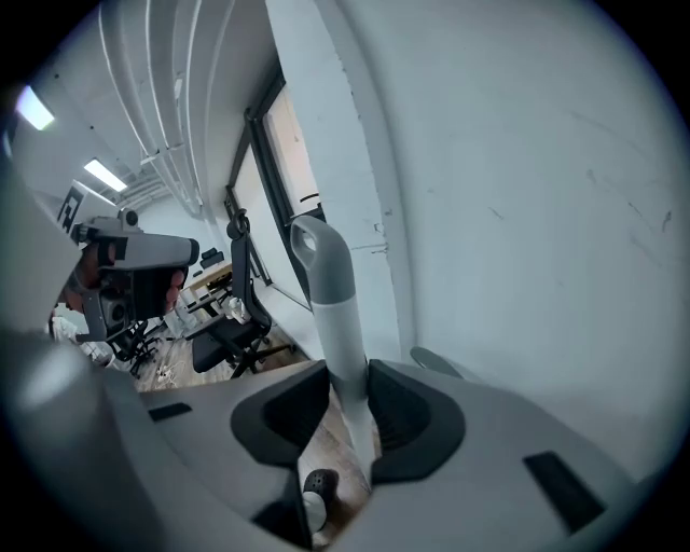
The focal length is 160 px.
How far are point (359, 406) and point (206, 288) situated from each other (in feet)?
12.21

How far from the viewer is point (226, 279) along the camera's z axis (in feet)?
9.27

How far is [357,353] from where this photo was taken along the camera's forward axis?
9.3 centimetres

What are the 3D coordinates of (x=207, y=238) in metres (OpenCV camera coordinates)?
(-3.261, -0.968, 3.040)

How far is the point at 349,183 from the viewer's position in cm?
17.9

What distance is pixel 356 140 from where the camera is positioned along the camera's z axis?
0.14m

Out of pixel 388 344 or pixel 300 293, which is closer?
pixel 388 344

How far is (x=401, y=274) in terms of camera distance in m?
0.21

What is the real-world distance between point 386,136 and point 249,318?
118.8 centimetres

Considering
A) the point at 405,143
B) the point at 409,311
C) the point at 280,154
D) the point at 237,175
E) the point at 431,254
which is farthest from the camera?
the point at 237,175

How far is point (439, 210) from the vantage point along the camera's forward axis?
0.523ft

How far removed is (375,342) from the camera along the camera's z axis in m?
0.31

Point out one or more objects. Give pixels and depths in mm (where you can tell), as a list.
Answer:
- wall (518, 217)
- broom handle (331, 307): 86 mm

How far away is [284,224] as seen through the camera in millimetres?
1033

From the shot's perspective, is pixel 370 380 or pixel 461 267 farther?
pixel 461 267

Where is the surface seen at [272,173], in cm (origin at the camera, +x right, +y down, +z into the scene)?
(-48.1, -68.6, 87.4)

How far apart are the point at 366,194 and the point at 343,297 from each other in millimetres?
139

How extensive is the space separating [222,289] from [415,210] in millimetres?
3867
